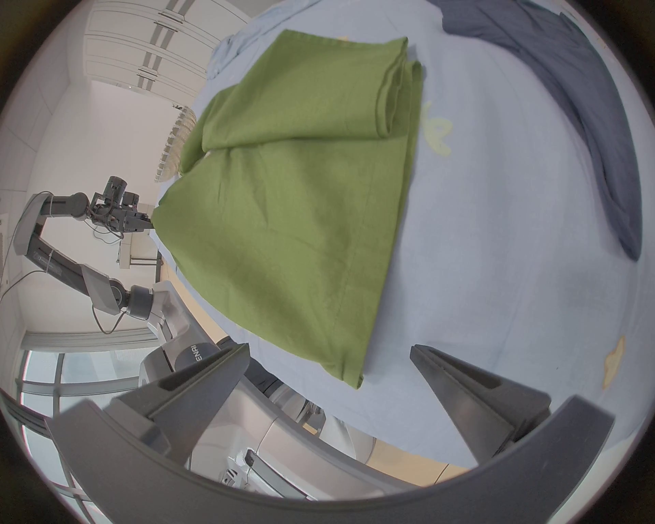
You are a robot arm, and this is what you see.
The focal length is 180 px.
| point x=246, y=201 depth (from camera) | 17.2 cm |
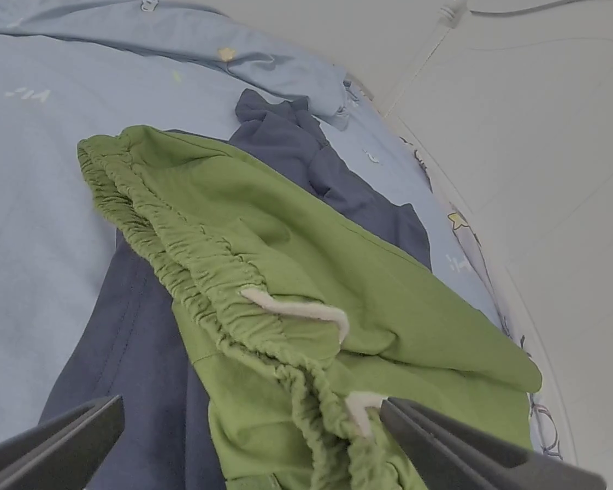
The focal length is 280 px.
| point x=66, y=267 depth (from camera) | 12.5 cm |
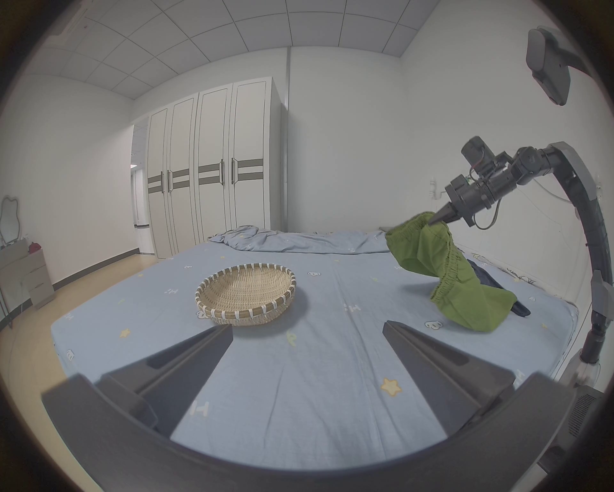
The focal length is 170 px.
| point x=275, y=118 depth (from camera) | 139.5 cm |
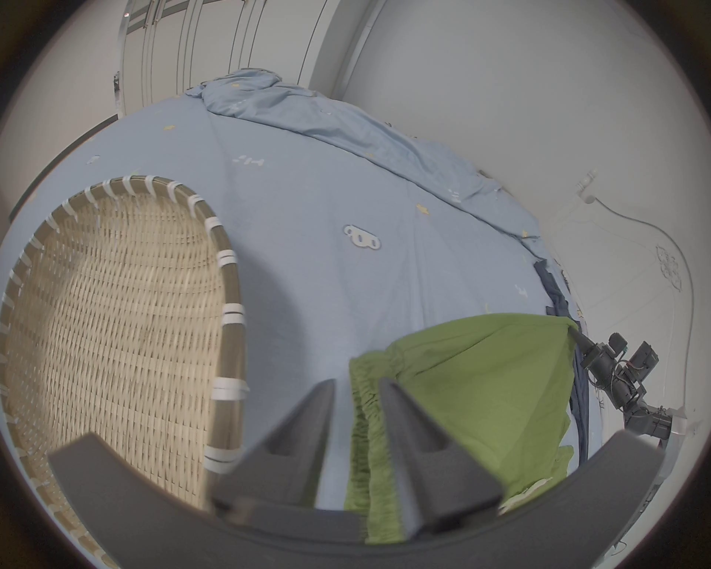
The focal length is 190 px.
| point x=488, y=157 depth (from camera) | 108.2 cm |
